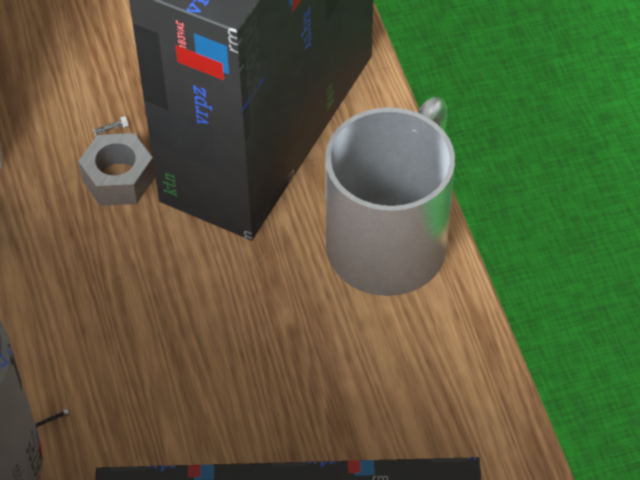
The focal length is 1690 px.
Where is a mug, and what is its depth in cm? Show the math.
Location: (389, 176)
Edge pixels: (389, 108), (391, 295)
Apparent size = sqrt((391 - 389)^2 + (295 - 108)^2) = 187 px
True size ≈ 10.9 cm
Distance from the camera = focal length * true size / apparent size = 1690 * 10.9 / 187 = 98.5 cm
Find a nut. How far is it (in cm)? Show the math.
Location: (112, 155)
Edge pixels: (81, 172), (153, 166)
Apparent size = sqrt((153 - 81)^2 + (172 - 166)^2) = 72 px
True size ≈ 4.3 cm
Distance from the camera = focal length * true size / apparent size = 1690 * 4.3 / 72 = 100.9 cm
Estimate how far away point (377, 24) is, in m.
1.098
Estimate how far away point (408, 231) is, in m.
0.928
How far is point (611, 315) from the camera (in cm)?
196.0
